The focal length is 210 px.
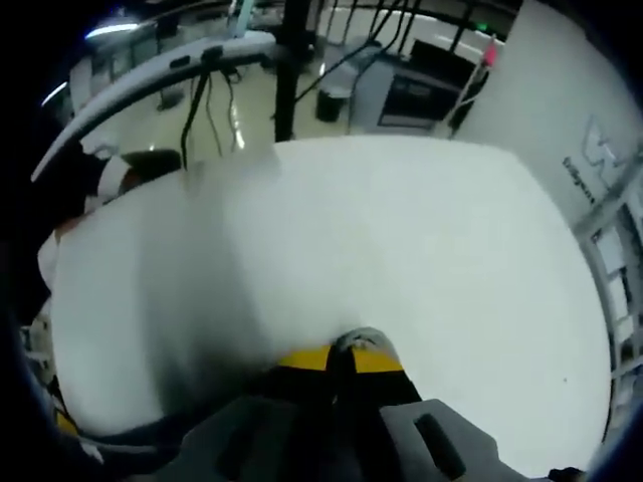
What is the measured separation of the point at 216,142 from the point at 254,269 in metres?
1.79

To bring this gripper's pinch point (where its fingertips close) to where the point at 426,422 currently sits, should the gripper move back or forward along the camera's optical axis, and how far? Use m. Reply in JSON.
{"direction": "back", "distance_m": 0.076}

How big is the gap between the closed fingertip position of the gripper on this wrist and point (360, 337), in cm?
0.6

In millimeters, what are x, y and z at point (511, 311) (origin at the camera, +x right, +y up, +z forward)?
(194, -67, 167)

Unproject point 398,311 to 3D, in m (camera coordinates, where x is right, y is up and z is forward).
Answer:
(0.046, -0.044, 0.147)

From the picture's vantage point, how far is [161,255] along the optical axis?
0.13m

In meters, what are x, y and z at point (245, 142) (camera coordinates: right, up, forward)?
(-0.725, 0.888, 1.461)

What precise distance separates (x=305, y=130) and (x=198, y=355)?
1902 mm

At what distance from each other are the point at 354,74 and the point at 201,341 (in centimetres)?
209.8

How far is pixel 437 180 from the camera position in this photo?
249 mm

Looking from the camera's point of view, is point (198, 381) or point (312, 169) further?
point (312, 169)

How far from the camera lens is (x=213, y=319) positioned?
0.387 feet

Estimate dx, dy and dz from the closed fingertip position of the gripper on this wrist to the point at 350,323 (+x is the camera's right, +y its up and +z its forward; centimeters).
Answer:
(-0.1, 0.7, 0.9)

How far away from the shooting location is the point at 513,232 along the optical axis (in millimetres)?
241

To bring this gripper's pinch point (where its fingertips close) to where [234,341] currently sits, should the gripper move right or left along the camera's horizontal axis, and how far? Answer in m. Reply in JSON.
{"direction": "left", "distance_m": 0.074}

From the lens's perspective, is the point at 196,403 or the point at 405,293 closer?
the point at 196,403

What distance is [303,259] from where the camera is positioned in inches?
6.07

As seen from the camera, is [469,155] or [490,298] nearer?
[490,298]

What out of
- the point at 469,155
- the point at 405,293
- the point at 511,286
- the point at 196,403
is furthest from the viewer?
the point at 469,155

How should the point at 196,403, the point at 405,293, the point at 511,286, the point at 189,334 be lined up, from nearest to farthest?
the point at 196,403, the point at 189,334, the point at 405,293, the point at 511,286

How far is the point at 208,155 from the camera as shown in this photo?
1340 mm

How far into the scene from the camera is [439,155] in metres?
0.30

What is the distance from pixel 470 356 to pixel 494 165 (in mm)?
457

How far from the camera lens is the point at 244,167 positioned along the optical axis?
193 mm

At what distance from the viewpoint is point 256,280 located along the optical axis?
0.14 meters

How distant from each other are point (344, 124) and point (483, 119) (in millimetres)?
1544

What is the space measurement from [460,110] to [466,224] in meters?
2.36
